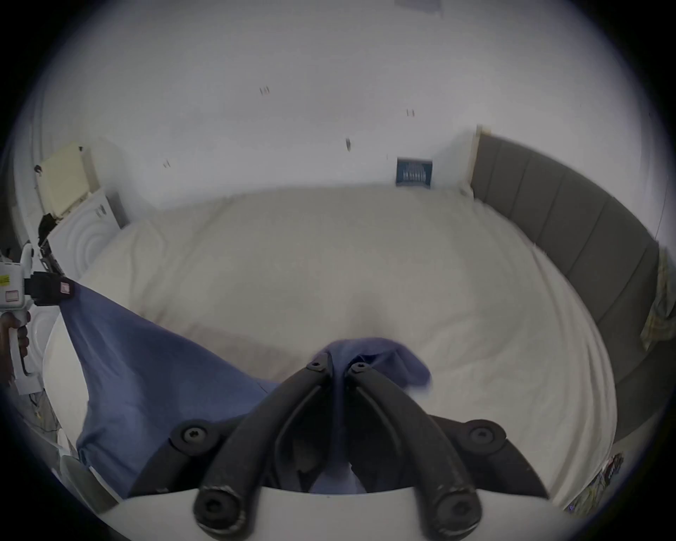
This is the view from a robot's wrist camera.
### Looking at this photo, what's the depth of the spot at (338, 269)?
a: 79.3cm
b: 41.1cm
b: 41.1cm

### Looking at this photo, what's the depth of the spot at (265, 253)?
a: 46.5cm
b: 29.9cm
c: 19.2cm
d: 12.3cm
a: 46.5cm

### Looking at this photo, what's the depth of the spot at (445, 209)?
a: 108.3cm
b: 193.1cm
c: 34.1cm
d: 60.8cm
d: 60.8cm

### Looking at this photo, what's the depth of the spot at (161, 276)?
a: 26.3cm
b: 41.5cm
b: 41.5cm

### Looking at this photo, what's the depth of the spot at (370, 154)?
a: 36.6cm
b: 78.6cm
b: 78.6cm

### Looking at this photo, what's the depth of the spot at (461, 251)?
a: 26.1cm
b: 15.8cm
c: 42.9cm
d: 70.7cm
c: 42.9cm

### What depth does the camera see the spot at (438, 346) at?
a: 27.2cm
b: 47.0cm
a: 27.2cm

### I need the actual distance from the spot at (265, 253) to the spot at (445, 209), not the on-screen one.
a: 121.7cm
b: 59.1cm
b: 59.1cm

